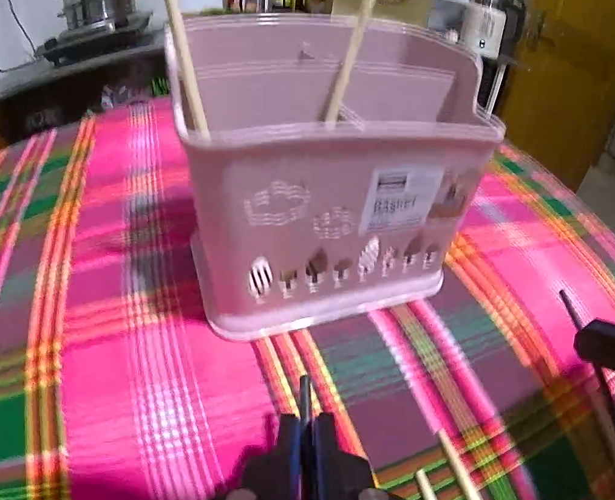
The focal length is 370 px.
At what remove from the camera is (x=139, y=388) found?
0.517 feet

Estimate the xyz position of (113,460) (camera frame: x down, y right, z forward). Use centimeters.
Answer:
(8.9, -8.7, 12.9)

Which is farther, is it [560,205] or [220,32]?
[560,205]

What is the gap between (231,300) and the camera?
0.568 feet

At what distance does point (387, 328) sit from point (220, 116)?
0.446ft

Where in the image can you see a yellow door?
(576,32)

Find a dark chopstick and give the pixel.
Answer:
(304, 397)

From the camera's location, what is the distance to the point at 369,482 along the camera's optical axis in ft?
0.258

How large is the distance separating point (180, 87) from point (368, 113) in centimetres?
9.1

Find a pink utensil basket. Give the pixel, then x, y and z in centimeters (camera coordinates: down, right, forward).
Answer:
(333, 196), at (-2.2, 1.0, 14.9)

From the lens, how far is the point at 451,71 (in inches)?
7.11

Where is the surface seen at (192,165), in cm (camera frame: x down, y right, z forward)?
(-3.1, -3.9, 12.4)

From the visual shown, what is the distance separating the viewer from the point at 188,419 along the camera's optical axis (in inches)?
5.87

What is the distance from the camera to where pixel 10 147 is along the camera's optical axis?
368 mm

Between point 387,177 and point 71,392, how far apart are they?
18.0 cm

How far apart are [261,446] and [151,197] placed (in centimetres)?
20.8

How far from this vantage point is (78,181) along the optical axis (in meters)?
0.293

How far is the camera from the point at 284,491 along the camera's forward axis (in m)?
0.074

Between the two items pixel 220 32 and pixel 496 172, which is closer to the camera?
pixel 220 32

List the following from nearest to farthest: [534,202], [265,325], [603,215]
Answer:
1. [265,325]
2. [534,202]
3. [603,215]
